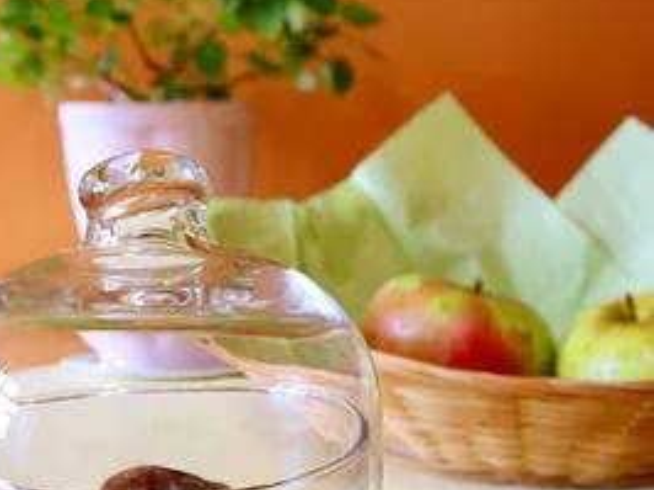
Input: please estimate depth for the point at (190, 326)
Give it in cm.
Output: approx. 31.4 cm
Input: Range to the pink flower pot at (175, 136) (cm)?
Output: approx. 68.0 cm
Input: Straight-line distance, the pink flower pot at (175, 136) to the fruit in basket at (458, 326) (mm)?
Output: approx. 246 mm
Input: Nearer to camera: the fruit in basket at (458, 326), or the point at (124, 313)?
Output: the point at (124, 313)
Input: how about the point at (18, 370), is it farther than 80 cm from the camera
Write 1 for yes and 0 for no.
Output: 0
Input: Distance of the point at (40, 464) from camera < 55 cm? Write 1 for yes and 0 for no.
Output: 1
